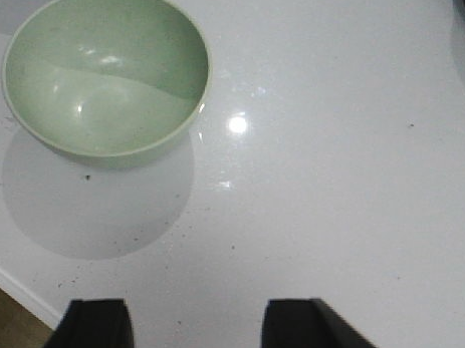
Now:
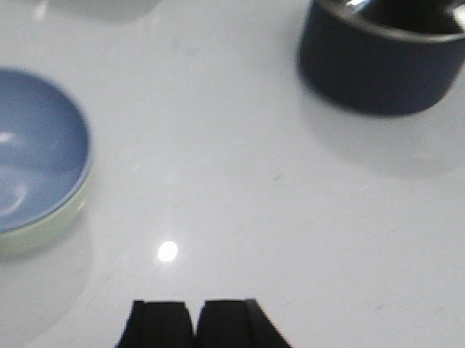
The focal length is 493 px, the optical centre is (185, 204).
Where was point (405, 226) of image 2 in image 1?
out of view
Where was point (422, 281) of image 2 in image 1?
out of view
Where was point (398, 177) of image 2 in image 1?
out of view
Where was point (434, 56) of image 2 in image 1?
out of view
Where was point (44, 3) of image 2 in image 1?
out of view
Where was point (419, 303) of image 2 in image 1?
out of view
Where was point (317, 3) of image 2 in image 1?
out of view
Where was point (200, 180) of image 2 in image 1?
[321, 117]
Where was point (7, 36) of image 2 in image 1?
out of view
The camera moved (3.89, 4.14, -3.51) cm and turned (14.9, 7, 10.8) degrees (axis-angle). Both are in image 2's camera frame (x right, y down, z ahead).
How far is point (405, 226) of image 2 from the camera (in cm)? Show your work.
Match in image 1: out of view, so can't triangulate
Depth by eye: about 40.6 cm
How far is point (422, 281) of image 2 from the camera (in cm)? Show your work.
Match in image 1: out of view, so can't triangulate
Depth by eye: about 37.4 cm
